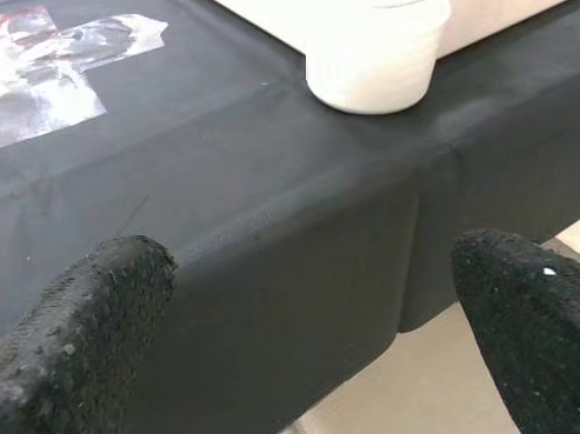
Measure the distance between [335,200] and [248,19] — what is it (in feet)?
0.492

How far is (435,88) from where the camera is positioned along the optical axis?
9.36 inches

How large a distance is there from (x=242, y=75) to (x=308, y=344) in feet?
0.461

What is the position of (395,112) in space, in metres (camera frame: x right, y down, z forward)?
(0.050, -0.050, 0.228)

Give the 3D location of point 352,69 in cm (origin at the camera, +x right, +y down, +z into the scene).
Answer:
(2.8, -6.6, 21.2)

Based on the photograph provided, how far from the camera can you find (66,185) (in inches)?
7.75

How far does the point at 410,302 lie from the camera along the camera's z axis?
24.9 centimetres

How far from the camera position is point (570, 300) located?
0.071m

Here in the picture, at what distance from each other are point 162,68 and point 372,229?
0.145 meters

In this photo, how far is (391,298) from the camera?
0.238 meters

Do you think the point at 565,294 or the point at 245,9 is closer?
the point at 565,294

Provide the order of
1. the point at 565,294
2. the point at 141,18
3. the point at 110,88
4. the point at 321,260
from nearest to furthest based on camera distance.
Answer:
1. the point at 565,294
2. the point at 321,260
3. the point at 110,88
4. the point at 141,18

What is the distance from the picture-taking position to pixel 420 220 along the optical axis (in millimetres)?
221

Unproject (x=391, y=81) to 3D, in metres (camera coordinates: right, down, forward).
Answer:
(0.045, -0.061, 0.214)

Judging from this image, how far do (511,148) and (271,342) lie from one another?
0.478ft

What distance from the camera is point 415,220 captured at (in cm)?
21.9

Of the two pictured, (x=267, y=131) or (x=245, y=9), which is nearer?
(x=267, y=131)

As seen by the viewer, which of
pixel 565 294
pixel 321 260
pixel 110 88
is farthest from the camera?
pixel 110 88

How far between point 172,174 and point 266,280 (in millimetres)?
61

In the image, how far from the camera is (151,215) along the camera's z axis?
0.185 meters

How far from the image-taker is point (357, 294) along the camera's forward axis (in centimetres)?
22.2

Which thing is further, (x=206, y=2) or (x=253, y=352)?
(x=206, y=2)

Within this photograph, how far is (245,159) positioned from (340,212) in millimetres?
48
